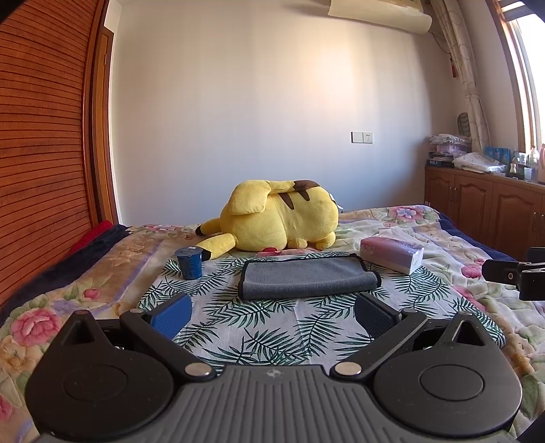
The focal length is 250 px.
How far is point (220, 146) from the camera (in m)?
1.654
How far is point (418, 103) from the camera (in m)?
1.590
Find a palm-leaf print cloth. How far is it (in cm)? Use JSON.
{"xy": [305, 331], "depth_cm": 38.1}
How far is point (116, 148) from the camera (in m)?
1.583
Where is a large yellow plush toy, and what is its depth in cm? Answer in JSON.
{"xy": [264, 214], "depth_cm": 75.2}
